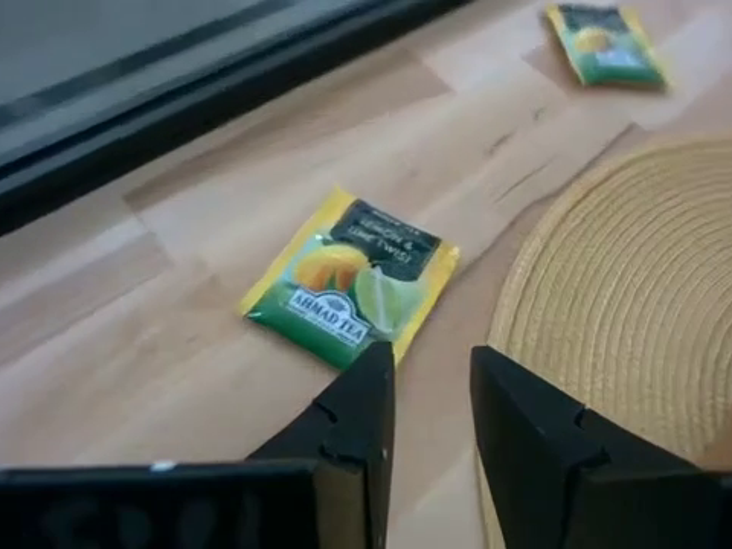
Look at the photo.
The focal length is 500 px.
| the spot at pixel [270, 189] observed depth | 22.7cm |
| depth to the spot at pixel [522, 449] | 7.4cm |
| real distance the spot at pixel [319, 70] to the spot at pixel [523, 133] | 11.3cm |
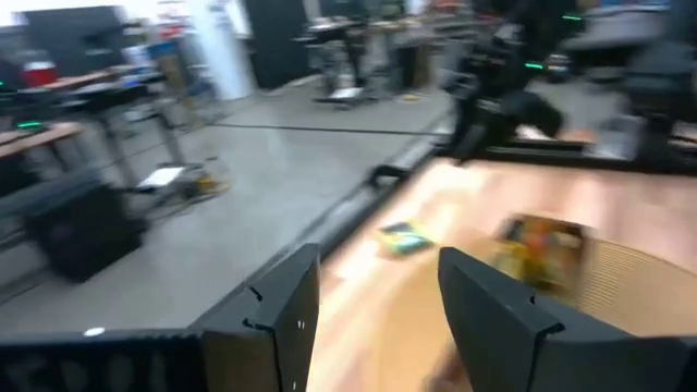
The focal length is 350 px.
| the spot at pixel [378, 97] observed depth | 455.6cm |
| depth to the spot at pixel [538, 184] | 58.0cm |
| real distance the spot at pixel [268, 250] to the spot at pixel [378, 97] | 305.7cm |
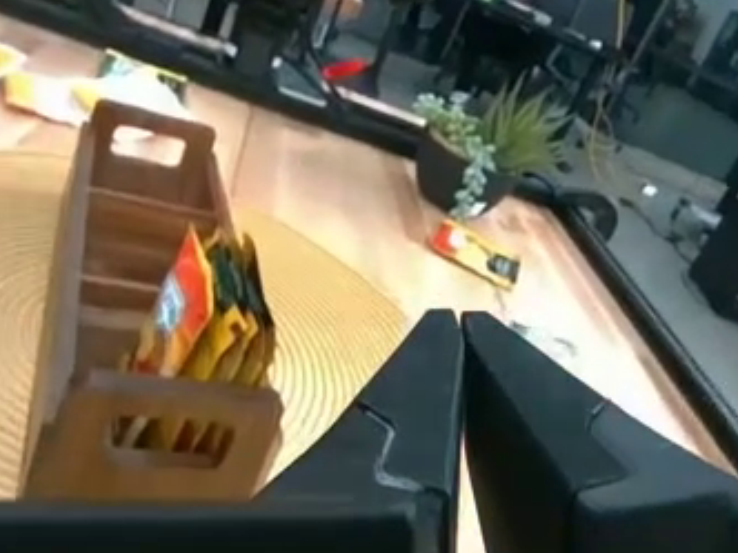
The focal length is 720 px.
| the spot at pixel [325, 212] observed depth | 56.6cm |
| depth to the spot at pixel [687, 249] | 400.1cm |
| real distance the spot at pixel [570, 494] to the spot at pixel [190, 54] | 72.3cm |
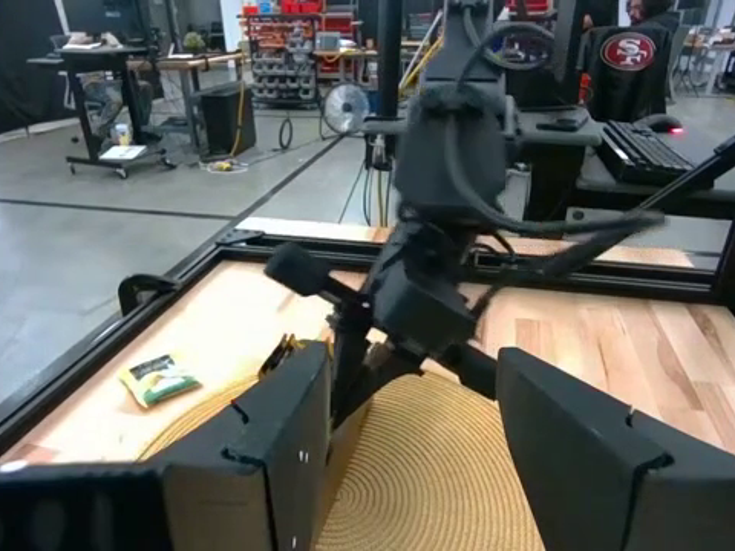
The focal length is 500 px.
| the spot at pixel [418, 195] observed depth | 27.9cm |
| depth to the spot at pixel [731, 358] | 54.5cm |
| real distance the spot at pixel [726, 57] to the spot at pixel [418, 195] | 518.2cm |
